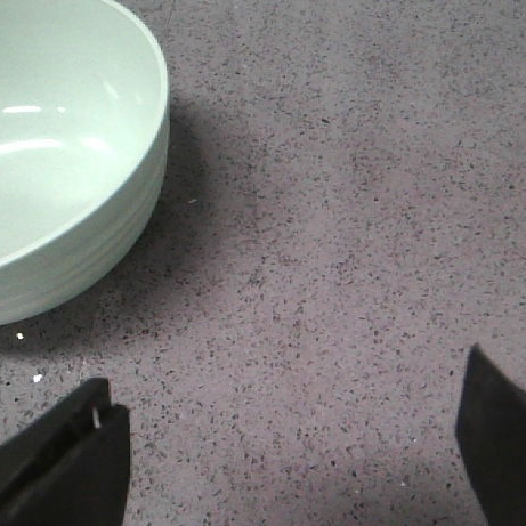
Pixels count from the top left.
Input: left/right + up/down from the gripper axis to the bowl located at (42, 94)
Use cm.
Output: Move the gripper 14.6 cm left and 4.5 cm up.
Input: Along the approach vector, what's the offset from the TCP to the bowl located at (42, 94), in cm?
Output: Looks like 25.4 cm.
